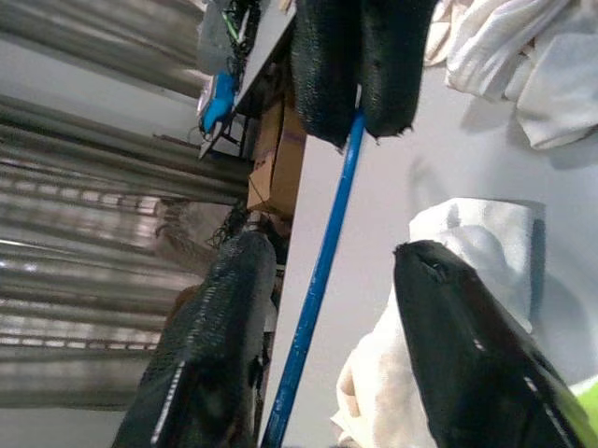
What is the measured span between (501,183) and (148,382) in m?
0.271

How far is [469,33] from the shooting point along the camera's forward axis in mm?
244

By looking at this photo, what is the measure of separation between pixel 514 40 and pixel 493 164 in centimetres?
8.4

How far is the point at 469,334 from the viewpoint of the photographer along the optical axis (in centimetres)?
6.3

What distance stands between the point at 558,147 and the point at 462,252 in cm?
8.8

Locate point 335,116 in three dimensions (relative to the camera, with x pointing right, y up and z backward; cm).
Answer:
(1.0, 3.2, -11.4)

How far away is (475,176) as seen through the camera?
0.291 metres

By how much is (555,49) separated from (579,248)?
11.4 centimetres

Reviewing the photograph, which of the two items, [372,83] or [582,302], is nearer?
[372,83]

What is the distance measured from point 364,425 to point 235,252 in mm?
216

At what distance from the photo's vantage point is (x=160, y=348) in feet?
0.209

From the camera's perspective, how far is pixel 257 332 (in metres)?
0.071

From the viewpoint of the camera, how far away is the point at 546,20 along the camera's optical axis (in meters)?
0.218

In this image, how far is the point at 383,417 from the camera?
0.789 feet

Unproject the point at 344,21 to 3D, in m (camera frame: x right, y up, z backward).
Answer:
(0.012, 0.056, -0.104)

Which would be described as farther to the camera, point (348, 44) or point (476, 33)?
point (476, 33)

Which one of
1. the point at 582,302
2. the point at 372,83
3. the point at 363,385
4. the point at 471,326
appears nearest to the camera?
the point at 471,326

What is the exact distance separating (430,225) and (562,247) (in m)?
0.094

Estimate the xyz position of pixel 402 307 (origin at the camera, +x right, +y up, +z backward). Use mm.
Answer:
(25, -21, -95)

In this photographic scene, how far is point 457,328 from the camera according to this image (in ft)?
0.215

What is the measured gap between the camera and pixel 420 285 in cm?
8.3

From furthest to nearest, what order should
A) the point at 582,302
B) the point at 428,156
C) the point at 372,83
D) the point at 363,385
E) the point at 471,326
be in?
the point at 428,156 → the point at 363,385 → the point at 582,302 → the point at 372,83 → the point at 471,326

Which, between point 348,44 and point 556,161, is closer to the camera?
point 348,44
